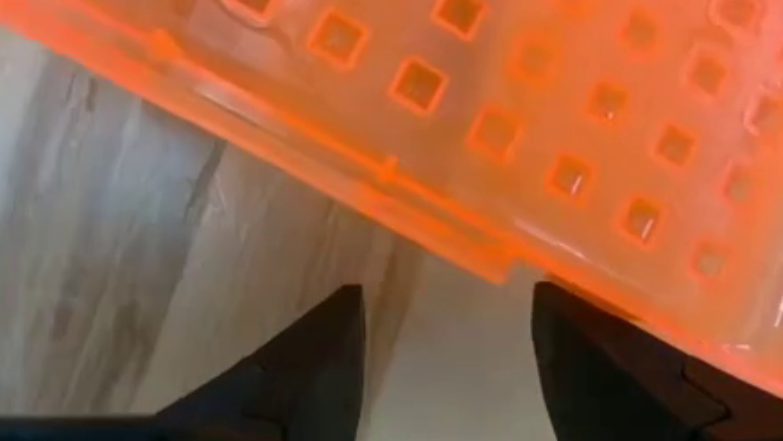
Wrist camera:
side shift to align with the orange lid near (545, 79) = Right by 1.9 cm.
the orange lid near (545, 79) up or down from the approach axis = Up.
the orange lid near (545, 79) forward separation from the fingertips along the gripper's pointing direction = 2.5 cm.
